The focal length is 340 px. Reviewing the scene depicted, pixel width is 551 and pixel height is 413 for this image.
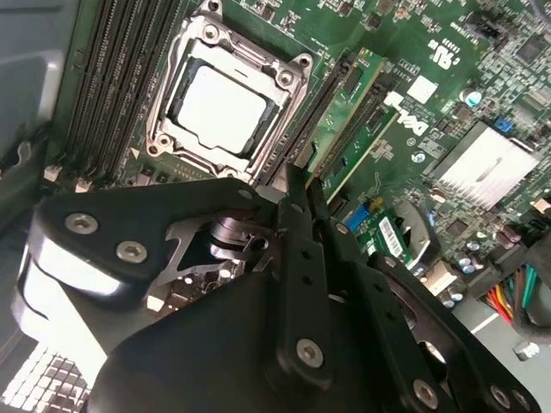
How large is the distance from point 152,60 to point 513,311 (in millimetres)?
275

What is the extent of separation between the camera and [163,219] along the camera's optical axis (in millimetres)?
88

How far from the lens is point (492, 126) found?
20.1 centimetres

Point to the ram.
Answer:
(344, 113)

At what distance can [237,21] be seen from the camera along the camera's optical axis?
181 millimetres

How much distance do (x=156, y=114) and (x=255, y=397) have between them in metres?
0.18

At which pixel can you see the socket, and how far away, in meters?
(219, 107), 0.198 meters

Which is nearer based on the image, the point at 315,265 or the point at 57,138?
the point at 315,265

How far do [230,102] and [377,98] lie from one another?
0.08 metres

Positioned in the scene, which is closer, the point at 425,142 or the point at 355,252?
the point at 355,252

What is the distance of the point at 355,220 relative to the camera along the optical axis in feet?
0.77

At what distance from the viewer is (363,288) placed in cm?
9.2

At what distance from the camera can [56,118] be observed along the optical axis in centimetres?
21.2

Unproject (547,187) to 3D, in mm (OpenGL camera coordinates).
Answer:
(181, 11, -224)

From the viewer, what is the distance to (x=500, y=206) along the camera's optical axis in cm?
23.3

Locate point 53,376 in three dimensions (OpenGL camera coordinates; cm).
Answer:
(-21.4, -16.8, -32.7)

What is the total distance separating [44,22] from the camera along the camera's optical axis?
0.539 ft

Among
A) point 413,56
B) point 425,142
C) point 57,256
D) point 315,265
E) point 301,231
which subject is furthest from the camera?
point 425,142

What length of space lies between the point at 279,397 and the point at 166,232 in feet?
0.15
